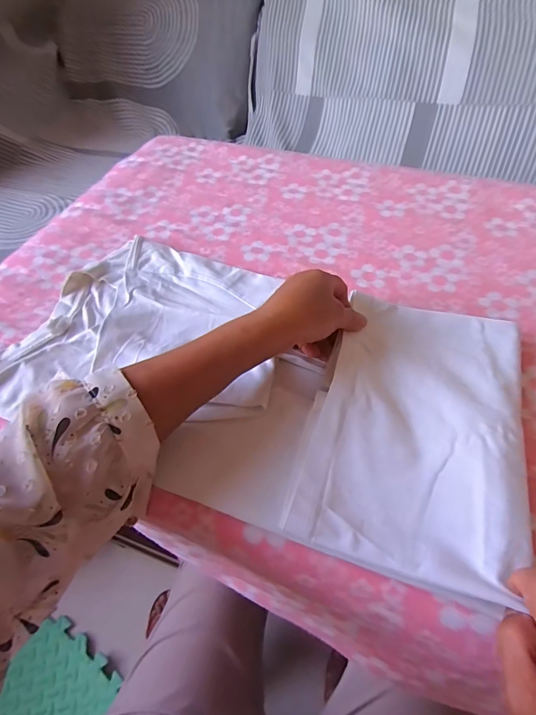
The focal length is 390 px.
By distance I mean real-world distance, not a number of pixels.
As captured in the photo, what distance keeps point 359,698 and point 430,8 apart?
5.286ft

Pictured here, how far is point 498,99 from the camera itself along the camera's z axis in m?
1.100

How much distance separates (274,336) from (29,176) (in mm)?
1426

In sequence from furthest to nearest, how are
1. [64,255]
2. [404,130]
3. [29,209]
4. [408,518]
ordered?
[404,130] > [29,209] > [64,255] > [408,518]

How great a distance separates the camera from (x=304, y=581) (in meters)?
0.286

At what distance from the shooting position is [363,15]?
123.6 centimetres

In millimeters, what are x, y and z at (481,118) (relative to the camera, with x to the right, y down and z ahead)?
(587, -658, 1120)

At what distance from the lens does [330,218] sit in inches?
22.15

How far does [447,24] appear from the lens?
114.4 cm

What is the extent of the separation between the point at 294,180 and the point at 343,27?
0.986 m

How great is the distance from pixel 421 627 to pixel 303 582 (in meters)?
0.085

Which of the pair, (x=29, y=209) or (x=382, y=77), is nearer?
(x=29, y=209)

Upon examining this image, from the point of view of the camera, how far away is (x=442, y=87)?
1134 millimetres

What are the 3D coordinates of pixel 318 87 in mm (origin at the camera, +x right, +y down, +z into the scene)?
(161, -866, 1286)

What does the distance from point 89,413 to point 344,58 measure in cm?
143.8

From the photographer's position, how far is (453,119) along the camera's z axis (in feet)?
3.728

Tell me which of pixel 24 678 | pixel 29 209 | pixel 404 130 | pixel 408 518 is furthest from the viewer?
pixel 404 130

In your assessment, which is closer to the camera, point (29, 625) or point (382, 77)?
point (29, 625)

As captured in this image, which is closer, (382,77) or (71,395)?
(71,395)

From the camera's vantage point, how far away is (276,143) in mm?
1325

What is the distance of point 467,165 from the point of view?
3.773 ft

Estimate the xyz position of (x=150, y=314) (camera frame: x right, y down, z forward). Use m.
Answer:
(-0.131, -0.047, 0.425)

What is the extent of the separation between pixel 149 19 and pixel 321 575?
1.847 m
